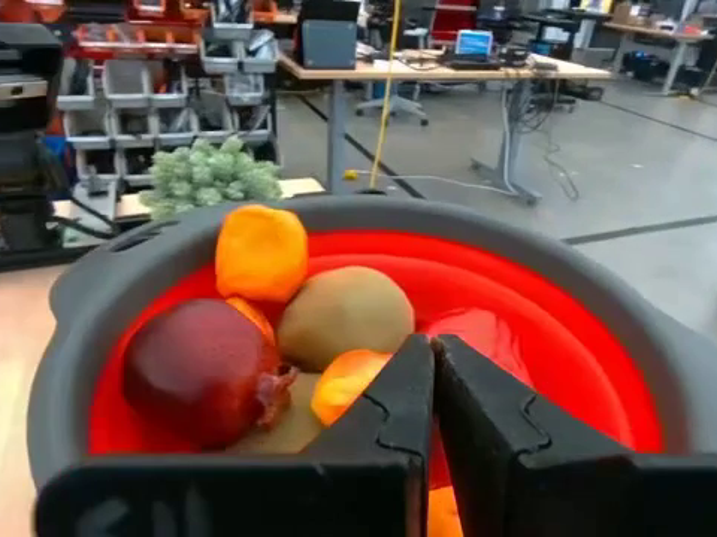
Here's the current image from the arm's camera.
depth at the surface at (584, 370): 0.18 m
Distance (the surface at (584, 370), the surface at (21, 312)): 0.53 m
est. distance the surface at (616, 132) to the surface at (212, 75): 3.91 m
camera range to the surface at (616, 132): 4.44 m
